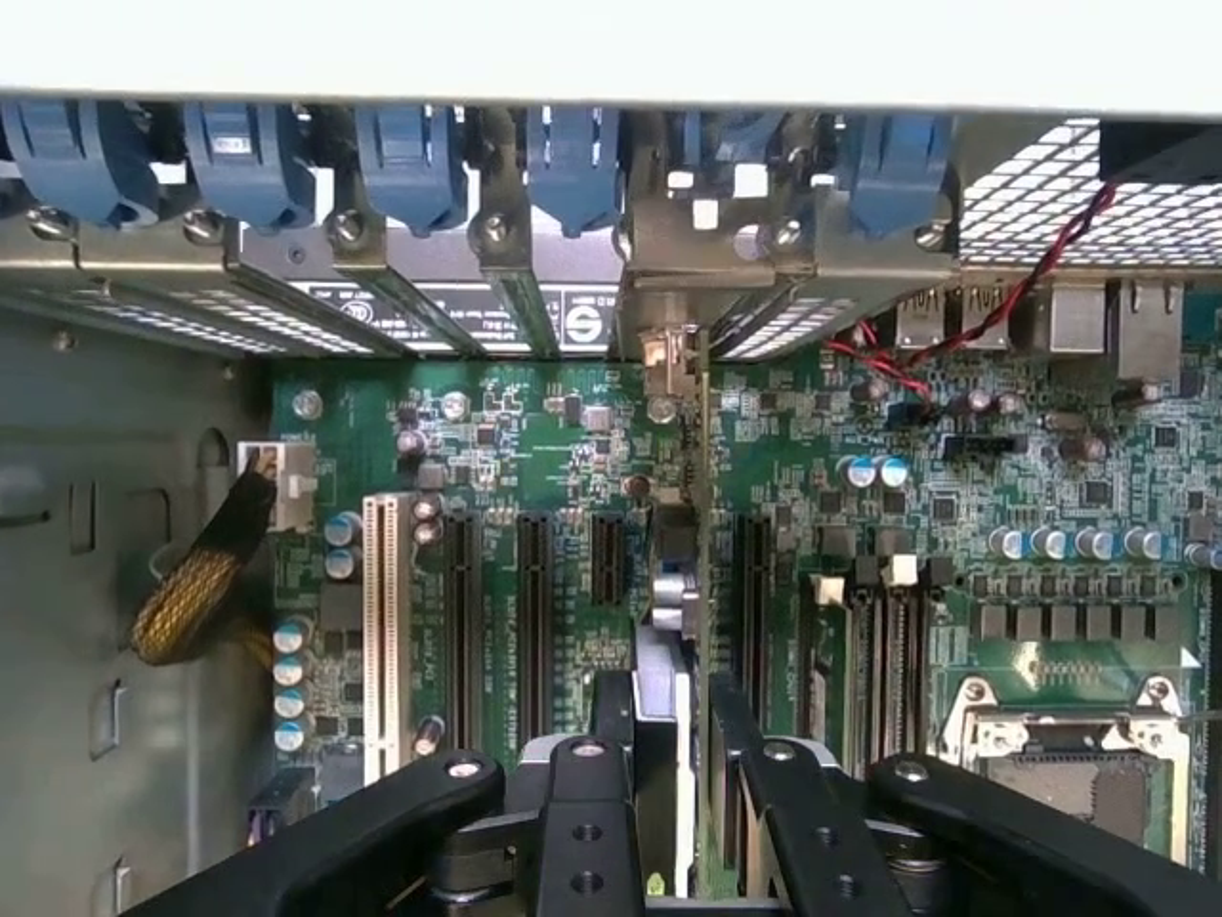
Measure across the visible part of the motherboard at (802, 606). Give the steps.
Actual size ≈ 27.3 cm
Edges: (275, 606), (1209, 606)
Apparent size = 1209 − 275 = 934 px
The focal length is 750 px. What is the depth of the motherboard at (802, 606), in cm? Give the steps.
Distance = focal length × actual size ÷ apparent size = 750 × 27.3 ÷ 934 = 21.9 cm
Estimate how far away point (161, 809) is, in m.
0.17
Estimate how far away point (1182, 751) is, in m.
0.22
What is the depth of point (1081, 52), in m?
0.06
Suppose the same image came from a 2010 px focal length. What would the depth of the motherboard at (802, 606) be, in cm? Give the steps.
Distance = focal length × actual size ÷ apparent size = 2010 × 27.3 ÷ 934 = 58.8 cm
